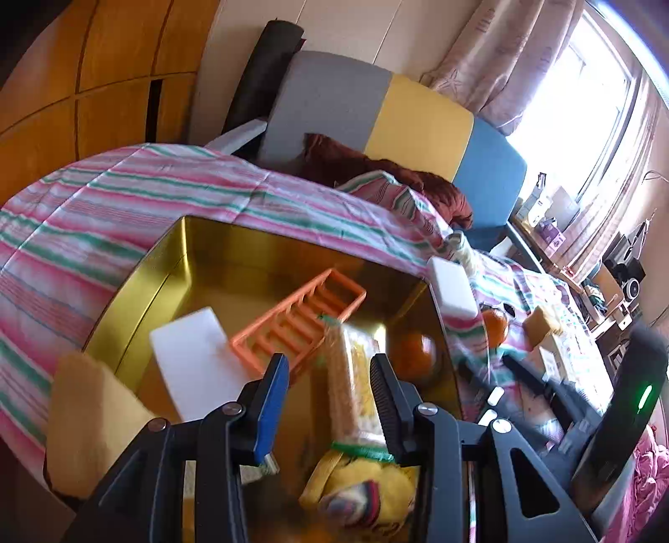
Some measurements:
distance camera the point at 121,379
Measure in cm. ~14.5cm
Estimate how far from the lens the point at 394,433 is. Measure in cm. ~7.4cm
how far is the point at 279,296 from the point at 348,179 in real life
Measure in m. ~0.667m
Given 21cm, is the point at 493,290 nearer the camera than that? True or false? false
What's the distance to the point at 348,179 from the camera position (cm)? ~79.3cm
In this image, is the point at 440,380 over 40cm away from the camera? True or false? false
